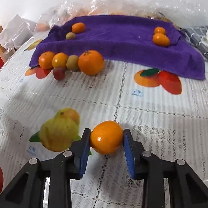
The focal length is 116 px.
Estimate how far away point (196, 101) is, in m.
0.146
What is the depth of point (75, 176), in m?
0.062
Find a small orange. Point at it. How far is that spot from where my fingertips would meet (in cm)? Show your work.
Where the fingertips would meet: pixel (108, 134), depth ≈ 12.9 cm
Small orange: pixel (106, 137), depth ≈ 9.8 cm
Forward = object depth - fingertip depth = 9.8 - 12.9 = -3.1 cm
Right of the fingertips ≈ -0.1 cm
Down from the fingertips ≈ -0.6 cm
Distance = √(forward² + right² + down²) = √((-3.1)² + (-0.1)² + (-0.6)²) = 3.2 cm
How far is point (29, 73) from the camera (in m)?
0.215
